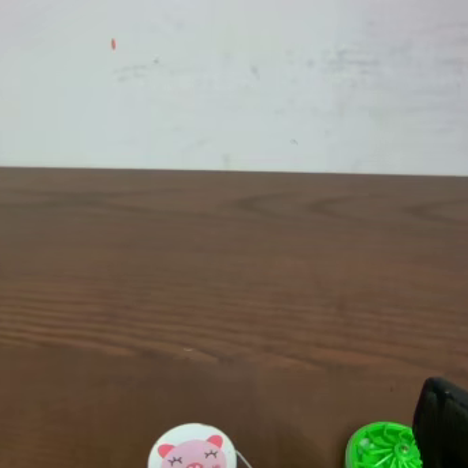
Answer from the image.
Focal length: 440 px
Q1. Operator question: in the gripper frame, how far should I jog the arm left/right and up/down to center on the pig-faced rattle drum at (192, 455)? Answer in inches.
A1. Left: 0.1 inches / down: 5.7 inches

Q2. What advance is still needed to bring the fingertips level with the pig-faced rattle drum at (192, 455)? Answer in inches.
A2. About 4.0 inches

